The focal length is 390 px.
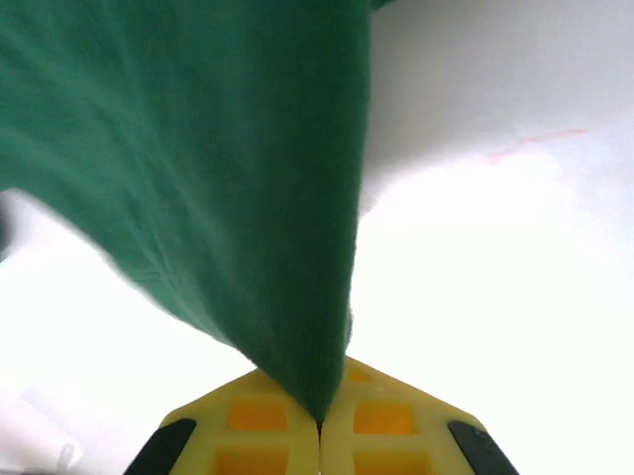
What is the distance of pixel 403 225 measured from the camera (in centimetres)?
12.5

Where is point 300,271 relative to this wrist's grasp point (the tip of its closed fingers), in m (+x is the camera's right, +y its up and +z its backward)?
(-0.005, 0.025, 0.000)

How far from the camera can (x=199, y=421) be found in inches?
2.46

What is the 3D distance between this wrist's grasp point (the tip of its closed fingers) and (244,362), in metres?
0.112

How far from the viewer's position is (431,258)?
0.130 metres

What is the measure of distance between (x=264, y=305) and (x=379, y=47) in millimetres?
70

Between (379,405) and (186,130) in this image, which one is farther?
(186,130)

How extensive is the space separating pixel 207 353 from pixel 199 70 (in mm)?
142

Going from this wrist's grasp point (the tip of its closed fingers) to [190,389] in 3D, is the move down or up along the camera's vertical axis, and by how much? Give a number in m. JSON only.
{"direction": "down", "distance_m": 0.056}

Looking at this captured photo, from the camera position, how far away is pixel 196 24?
100mm

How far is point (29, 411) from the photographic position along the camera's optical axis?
1.055ft

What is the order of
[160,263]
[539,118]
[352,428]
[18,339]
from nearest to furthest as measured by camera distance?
[352,428] < [539,118] < [160,263] < [18,339]

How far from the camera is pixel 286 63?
0.316ft

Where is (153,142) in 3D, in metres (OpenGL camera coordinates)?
(-0.053, 0.031, -0.126)

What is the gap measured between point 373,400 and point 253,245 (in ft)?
0.169

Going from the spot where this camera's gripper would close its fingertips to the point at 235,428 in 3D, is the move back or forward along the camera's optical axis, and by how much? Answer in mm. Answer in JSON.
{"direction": "back", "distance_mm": 27}

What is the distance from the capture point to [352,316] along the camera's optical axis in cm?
15.6

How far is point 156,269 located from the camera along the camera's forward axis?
167 mm

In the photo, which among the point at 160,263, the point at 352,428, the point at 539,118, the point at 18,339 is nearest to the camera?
the point at 352,428

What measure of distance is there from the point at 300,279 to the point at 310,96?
4.6 cm

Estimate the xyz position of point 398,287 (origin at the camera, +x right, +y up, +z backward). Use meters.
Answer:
(0.030, -0.018, -0.141)

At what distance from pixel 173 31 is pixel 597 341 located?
6.60 inches

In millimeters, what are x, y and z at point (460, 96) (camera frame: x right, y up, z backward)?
(37, 36, -98)

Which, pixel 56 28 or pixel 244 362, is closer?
pixel 56 28

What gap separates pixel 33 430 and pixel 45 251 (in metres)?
0.275

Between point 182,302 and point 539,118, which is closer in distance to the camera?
point 539,118

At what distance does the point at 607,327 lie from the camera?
129 millimetres
